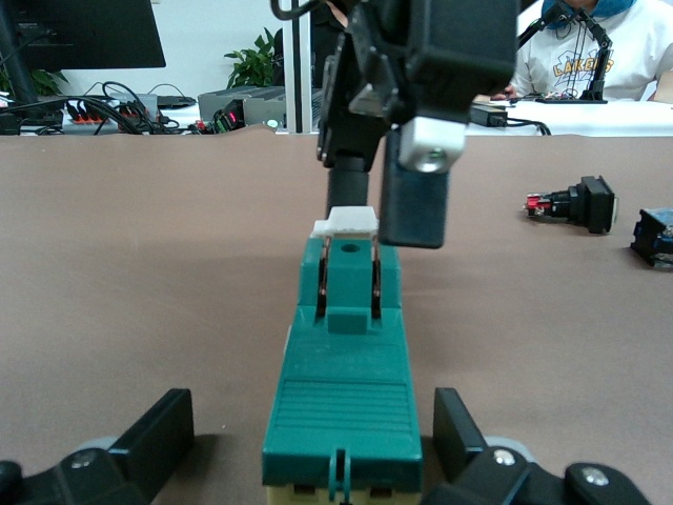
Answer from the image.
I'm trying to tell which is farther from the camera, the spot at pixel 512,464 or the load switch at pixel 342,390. load switch at pixel 342,390
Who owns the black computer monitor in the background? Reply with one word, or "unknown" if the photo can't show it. Unknown
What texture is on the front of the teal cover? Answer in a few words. Raised horizontal ridges
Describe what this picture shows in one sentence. A black robot gripper is over a teal electrical switch on a brown work surface, with two small dark components to the right and a person, a monitor and cables in the background.
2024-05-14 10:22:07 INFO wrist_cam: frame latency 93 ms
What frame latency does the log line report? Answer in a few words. 93 ms
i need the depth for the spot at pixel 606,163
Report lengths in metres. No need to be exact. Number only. 0.52
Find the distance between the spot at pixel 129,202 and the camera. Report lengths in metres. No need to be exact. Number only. 0.38
